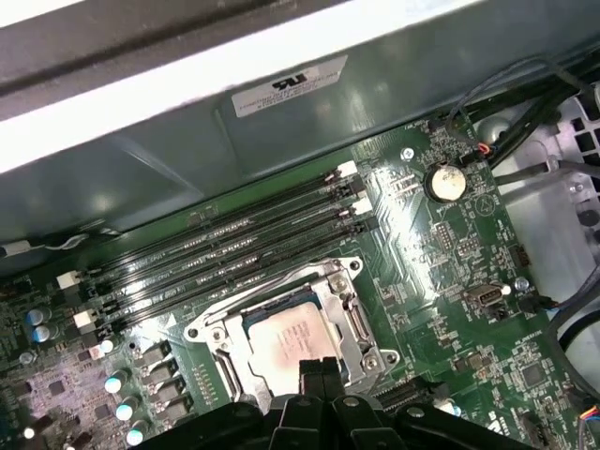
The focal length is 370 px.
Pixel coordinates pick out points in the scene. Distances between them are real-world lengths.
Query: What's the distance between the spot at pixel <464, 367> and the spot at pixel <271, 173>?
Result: The distance is about 15.4 cm.
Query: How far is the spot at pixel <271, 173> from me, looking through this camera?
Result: That's 19.5 cm.
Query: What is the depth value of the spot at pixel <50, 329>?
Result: 18.8 cm or so.
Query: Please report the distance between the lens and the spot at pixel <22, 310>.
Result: 19.0 cm or so.
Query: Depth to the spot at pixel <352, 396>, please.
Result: 11.6 cm.
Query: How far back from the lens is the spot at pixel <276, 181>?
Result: Maybe 20.2 cm.
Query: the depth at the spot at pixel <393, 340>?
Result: About 20.7 cm from the camera.
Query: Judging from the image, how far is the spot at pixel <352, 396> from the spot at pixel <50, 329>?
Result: About 16.1 cm.
